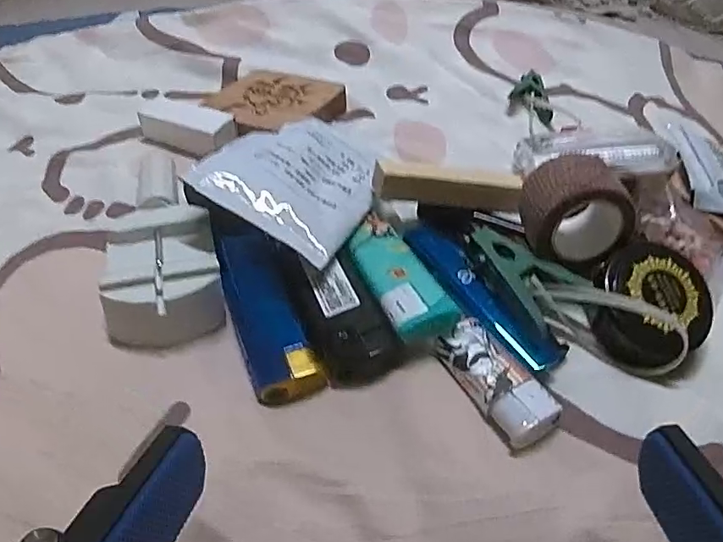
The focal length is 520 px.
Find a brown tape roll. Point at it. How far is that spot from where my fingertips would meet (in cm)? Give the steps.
Where the fingertips would meet: at (415, 419), depth ≈ 13.1 cm
Brown tape roll: at (575, 203), depth ≈ 17.7 cm
Ahead = object depth − fingertip depth = 17.7 − 13.1 = 4.6 cm
Right of the fingertips ≈ 5.6 cm
Down from the fingertips ≈ -6.3 cm
Total distance = √(ahead² + right² + down²) = √(4.6² + 5.6² + (-6.3)²) = 9.6 cm
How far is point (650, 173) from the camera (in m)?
0.211
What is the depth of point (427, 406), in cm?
16.3
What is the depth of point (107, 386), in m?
0.154
